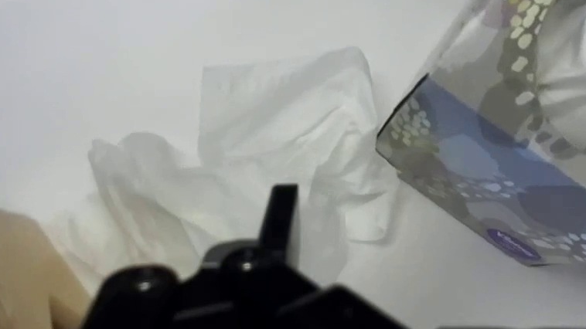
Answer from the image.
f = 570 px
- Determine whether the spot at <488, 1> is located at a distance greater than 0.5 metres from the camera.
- Nope
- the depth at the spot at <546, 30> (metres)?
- 0.200 metres from the camera.
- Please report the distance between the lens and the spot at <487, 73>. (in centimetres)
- Somewhere near 19.1 centimetres.
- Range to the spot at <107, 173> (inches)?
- The spot at <107, 173> sits about 10.4 inches away.
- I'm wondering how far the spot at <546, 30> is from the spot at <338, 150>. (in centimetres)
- Approximately 11.5 centimetres.
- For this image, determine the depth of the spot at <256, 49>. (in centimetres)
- The camera is 32.9 centimetres from the spot at <256, 49>.
